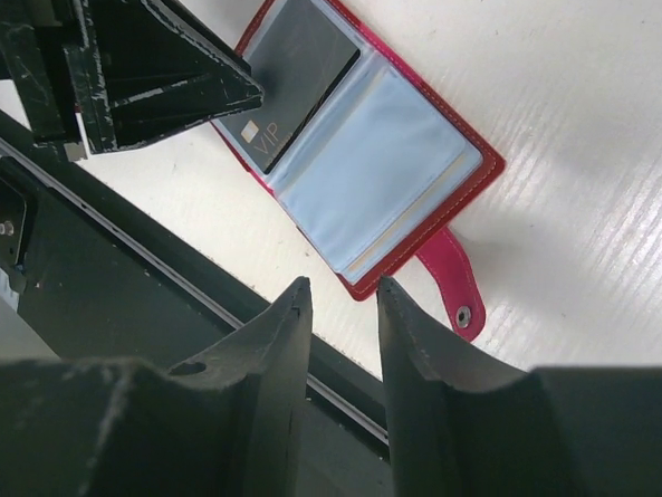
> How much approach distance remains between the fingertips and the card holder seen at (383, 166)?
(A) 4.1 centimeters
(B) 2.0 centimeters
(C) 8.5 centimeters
C
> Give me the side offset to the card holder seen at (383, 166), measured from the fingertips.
right: 1.9 centimeters
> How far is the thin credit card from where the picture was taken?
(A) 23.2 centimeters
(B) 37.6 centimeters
A
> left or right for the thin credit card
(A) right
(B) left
B
